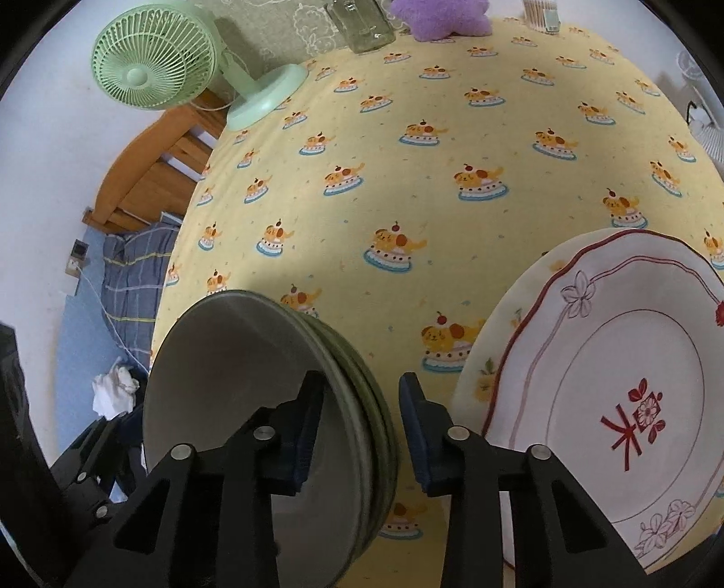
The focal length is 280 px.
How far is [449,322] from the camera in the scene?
164 millimetres

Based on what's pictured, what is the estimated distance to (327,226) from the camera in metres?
0.222

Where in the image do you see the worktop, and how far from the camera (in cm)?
(407,180), 20.2 cm

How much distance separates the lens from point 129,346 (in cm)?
76.6

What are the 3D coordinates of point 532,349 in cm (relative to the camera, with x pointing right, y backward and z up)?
(6.9, -9.6, -1.6)

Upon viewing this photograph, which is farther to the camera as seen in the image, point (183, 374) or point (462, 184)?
point (462, 184)

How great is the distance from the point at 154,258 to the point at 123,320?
0.286 metres

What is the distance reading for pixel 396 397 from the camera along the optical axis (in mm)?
166

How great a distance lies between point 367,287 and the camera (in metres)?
0.193

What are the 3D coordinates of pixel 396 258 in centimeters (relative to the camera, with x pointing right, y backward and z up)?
(2.5, -18.9, 3.6)

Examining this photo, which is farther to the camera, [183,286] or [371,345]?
[183,286]

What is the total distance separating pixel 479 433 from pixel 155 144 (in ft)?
2.879

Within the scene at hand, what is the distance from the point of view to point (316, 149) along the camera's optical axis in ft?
0.853

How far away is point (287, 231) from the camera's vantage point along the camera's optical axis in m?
0.241

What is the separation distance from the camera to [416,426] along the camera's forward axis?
3.35 inches

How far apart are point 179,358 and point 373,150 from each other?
0.226 metres

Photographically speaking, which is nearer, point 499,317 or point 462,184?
point 499,317

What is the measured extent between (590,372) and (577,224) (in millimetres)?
102
